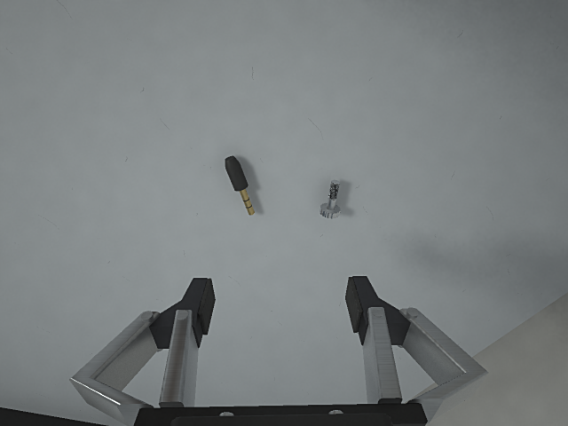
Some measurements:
Prompt: Which is nearer to the camera, would you say: the plug at 239,181 or pixel 333,324?
Options: the plug at 239,181 | pixel 333,324
Response: the plug at 239,181

Prompt: depth from camera for the bolt at 331,207
Options: 549 mm | 2345 mm | 1134 mm | 266 mm
Response: 266 mm

Prompt: In terms of distance from the camera, by what margin does pixel 7,98 exceed pixel 169,4?
Options: 20 mm | 12 mm | 32 mm
Response: 32 mm

Prompt: does the camera sit more than 500 mm from pixel 299,89
Options: No | Yes
Response: No

Prompt: What is the distance between the camera and pixel 104,48?
Options: 891 mm | 429 mm | 207 mm
Response: 207 mm

Prompt: Report the depth value at pixel 290,144.
Options: 246 mm | 57 mm | 512 mm | 118 mm
Response: 246 mm

Prompt: Estimate depth: pixel 429,93.
Options: 47 mm | 103 mm | 225 mm
Response: 225 mm

Prompt: Can you measure the bolt at 331,207 to pixel 429,93?
Options: 119 mm | 74 mm
Response: 119 mm

